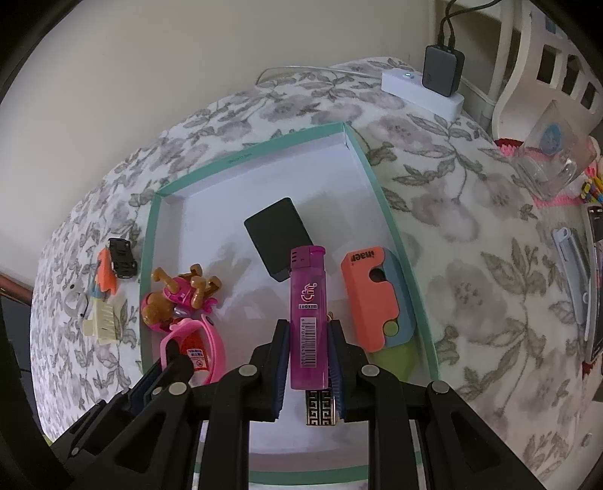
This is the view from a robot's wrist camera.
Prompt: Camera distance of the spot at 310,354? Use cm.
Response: 11.3 centimetres

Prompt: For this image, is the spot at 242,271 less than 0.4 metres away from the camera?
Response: yes

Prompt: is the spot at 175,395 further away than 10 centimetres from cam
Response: no

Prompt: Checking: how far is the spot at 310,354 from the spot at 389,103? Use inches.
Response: 12.4 inches

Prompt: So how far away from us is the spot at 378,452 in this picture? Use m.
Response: 0.042 metres

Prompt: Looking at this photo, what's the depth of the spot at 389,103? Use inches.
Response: 9.5 inches

